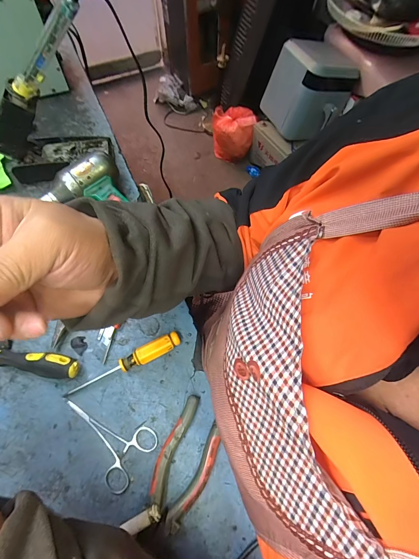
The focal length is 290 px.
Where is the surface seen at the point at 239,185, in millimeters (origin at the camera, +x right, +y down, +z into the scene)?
(180, -559, 1755)

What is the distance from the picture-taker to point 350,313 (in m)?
0.175

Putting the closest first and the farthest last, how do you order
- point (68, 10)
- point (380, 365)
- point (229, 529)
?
point (380, 365), point (229, 529), point (68, 10)

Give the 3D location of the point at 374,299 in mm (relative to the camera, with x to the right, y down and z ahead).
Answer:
(93, 11, 166)

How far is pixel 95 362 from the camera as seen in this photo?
0.382 meters

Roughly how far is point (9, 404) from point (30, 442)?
0.053 meters

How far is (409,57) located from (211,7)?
1.094m

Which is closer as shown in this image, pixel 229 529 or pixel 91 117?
pixel 229 529

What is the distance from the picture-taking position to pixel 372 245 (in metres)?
0.178

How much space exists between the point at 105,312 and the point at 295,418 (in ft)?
0.496

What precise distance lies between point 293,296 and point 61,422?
0.321 meters

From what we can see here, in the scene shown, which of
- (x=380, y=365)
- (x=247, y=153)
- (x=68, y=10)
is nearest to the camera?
(x=380, y=365)

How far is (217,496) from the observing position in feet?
1.062

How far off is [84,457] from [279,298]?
0.301 metres

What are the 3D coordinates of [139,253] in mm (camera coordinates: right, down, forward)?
(-55, -21, 230)

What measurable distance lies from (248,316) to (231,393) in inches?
2.61

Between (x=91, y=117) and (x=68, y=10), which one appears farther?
(x=91, y=117)

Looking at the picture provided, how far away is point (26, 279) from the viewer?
0.176 m

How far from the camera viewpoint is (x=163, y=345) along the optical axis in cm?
37.5

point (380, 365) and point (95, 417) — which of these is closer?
point (380, 365)

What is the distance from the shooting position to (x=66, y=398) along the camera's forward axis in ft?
1.183

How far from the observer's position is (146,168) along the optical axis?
1663 millimetres

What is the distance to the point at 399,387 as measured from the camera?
170 mm
